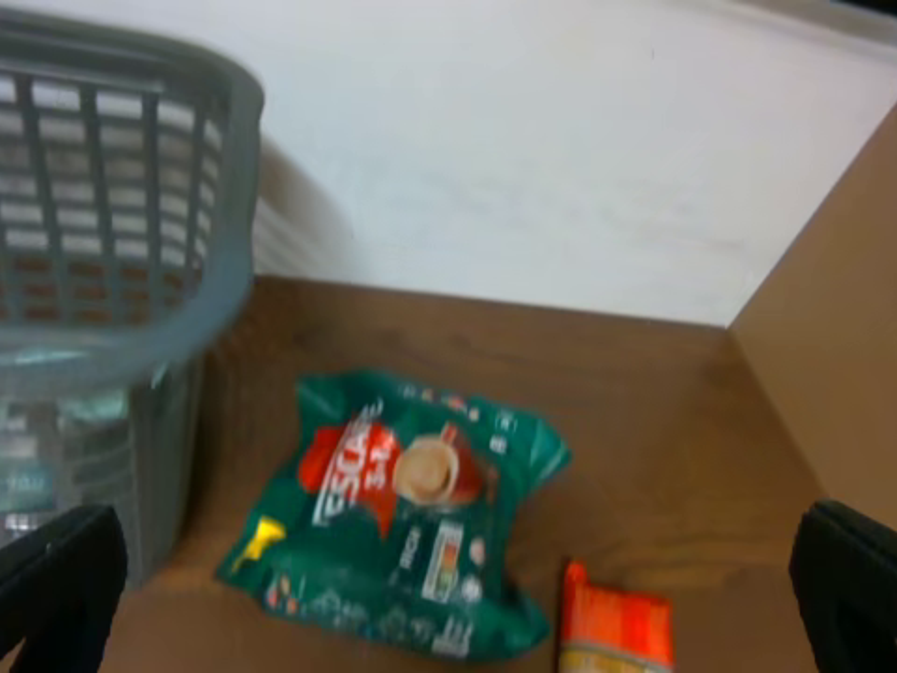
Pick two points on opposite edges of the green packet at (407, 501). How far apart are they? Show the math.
Real size ≈ 18.4 cm
Edges: (373, 637), (436, 391)
Apparent size = √((436 − 373)² + (637 − 391)²) = 254 px
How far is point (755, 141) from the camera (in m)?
0.62
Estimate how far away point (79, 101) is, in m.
0.37
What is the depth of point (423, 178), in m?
0.61
